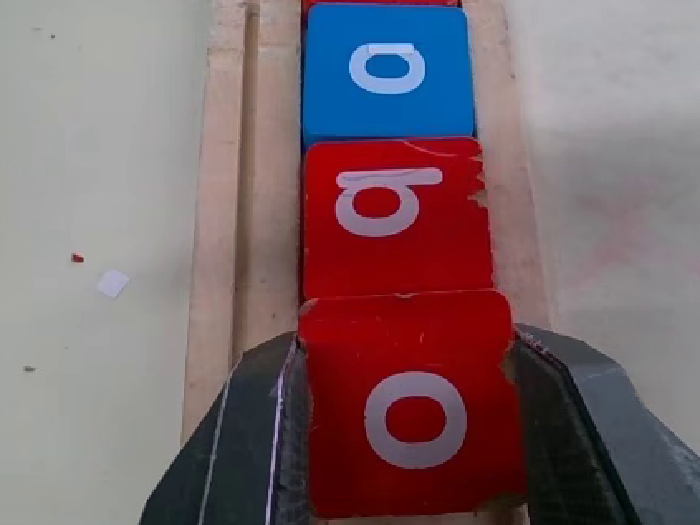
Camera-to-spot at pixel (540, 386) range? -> 3.2 inches
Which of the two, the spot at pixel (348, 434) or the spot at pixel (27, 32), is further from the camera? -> the spot at pixel (27, 32)
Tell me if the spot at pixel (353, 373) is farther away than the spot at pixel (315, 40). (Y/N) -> N
